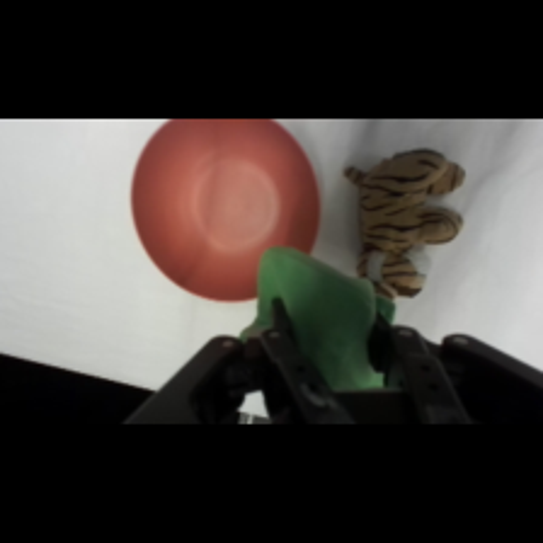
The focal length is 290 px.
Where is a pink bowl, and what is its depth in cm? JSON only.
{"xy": [224, 207], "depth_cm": 32.0}
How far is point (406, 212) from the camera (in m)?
0.25
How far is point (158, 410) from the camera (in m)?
0.08
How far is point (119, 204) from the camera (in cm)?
33.9
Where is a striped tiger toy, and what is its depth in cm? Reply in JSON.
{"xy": [406, 219], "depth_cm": 24.8}
